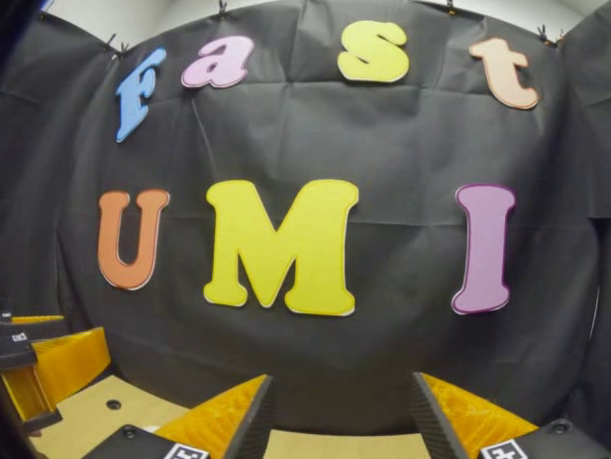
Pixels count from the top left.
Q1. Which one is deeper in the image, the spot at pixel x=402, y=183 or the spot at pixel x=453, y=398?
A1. the spot at pixel x=402, y=183

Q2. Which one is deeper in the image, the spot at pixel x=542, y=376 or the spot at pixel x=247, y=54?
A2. the spot at pixel x=247, y=54

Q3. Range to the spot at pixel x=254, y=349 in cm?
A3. 66.5 cm

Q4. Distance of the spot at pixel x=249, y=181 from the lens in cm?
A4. 72.4 cm

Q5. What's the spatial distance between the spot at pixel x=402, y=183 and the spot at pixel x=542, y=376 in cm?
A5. 74.4 cm

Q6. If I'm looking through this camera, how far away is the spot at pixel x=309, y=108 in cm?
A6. 72.4 cm

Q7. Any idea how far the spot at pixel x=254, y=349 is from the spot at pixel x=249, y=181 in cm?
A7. 44.2 cm

